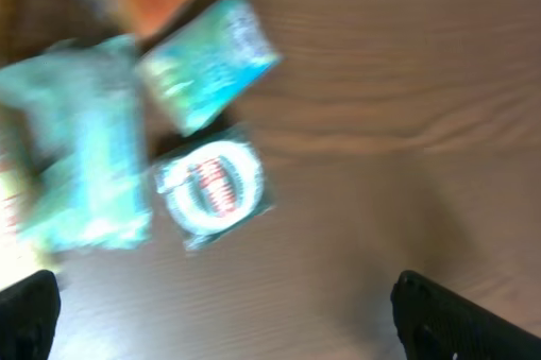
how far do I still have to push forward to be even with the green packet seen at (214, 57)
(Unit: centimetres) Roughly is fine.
14 cm
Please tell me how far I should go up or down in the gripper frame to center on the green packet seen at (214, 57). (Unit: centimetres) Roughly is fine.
Up 4 cm
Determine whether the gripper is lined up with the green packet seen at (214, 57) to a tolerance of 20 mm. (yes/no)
No
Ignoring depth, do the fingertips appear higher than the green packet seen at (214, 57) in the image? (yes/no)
No
